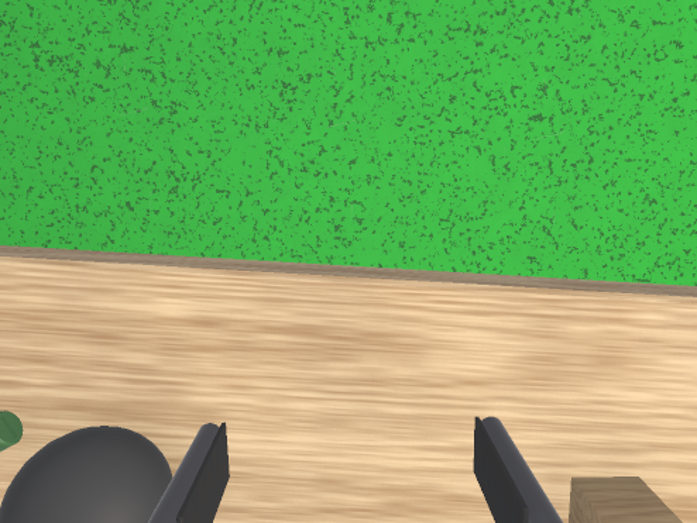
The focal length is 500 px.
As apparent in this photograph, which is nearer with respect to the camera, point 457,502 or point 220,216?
point 457,502

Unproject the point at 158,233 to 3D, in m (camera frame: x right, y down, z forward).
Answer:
(-0.367, -0.055, 0.965)

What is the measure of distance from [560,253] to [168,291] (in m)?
0.90

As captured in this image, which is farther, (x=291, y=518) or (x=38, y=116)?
(x=38, y=116)

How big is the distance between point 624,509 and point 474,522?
61mm

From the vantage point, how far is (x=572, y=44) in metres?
0.90

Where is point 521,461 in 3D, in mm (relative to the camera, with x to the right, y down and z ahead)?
(39, 45, 114)

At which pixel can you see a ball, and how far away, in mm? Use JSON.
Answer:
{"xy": [88, 484], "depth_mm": 168}

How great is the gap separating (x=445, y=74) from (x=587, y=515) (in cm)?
84.1

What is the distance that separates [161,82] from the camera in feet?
3.01

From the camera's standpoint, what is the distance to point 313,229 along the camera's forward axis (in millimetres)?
962

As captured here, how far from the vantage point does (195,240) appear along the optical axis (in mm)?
967

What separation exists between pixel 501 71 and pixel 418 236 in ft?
1.10

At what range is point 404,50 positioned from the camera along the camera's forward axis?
907 millimetres

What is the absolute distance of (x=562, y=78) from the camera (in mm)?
914

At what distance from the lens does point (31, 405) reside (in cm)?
21.5

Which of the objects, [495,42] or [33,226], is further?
[33,226]

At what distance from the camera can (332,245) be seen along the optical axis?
96.8cm
